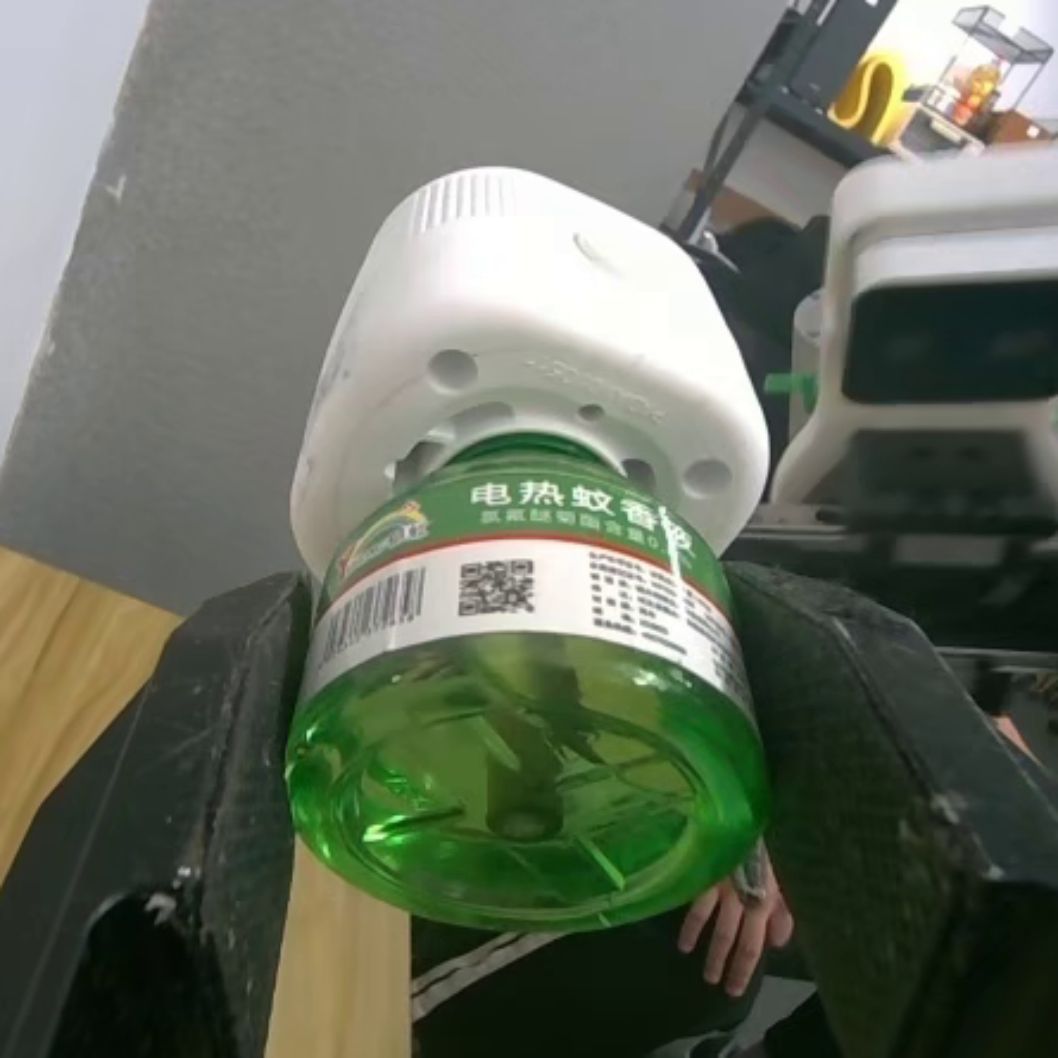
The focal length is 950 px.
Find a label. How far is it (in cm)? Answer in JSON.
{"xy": [578, 555], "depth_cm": 7.7}
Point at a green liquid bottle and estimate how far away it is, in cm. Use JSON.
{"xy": [526, 752], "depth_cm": 7.8}
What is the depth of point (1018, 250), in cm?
14.7
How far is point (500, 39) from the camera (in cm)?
58.1
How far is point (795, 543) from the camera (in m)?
0.188
